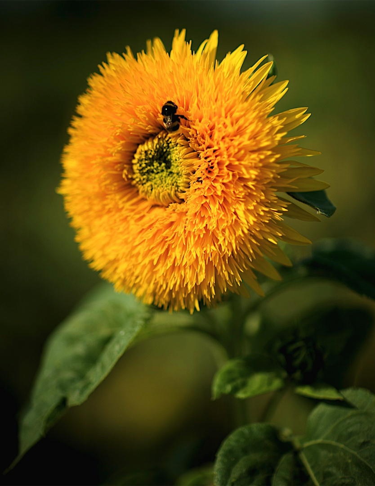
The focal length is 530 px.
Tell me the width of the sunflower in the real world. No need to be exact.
5 inches.
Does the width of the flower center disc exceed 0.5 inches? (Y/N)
Y.
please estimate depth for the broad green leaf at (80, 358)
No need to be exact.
11 inches.
